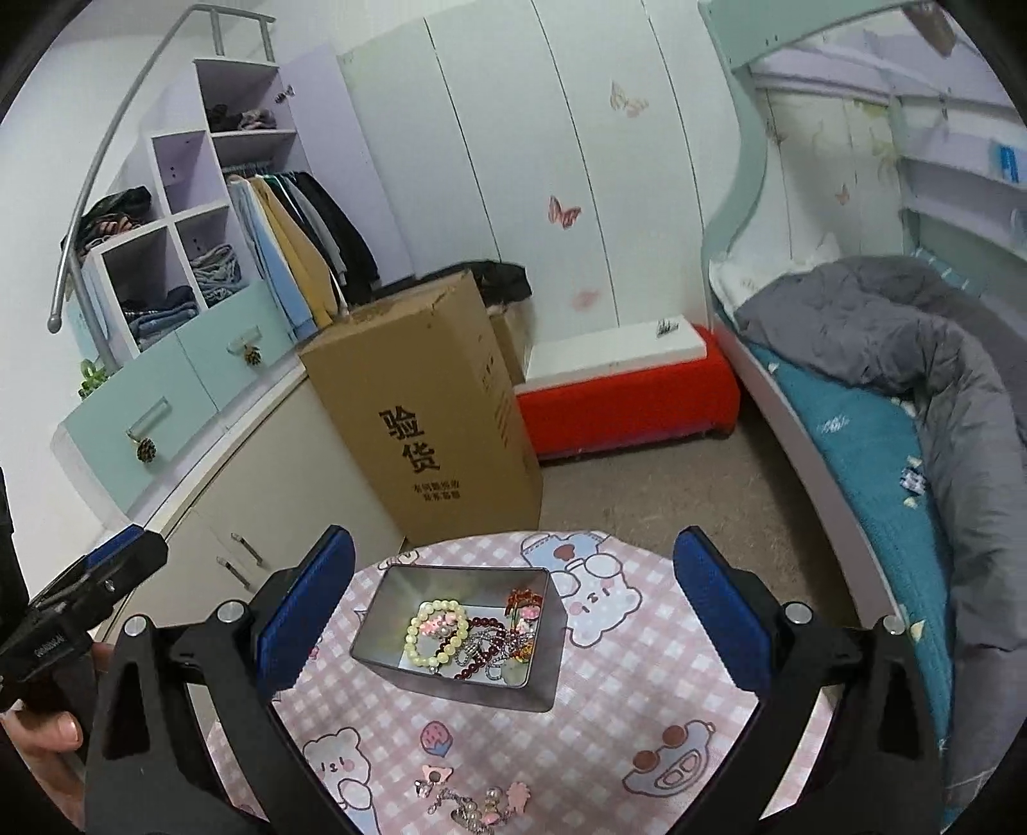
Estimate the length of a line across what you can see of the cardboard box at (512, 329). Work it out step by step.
Physical size ≈ 24.8 cm
Edges: (504, 305), (526, 371)
Size in the image = √((526 − 504)² + (371 − 305)²) = 70 px
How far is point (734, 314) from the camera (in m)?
1.134
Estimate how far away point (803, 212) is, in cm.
109.4
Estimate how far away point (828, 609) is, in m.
0.697
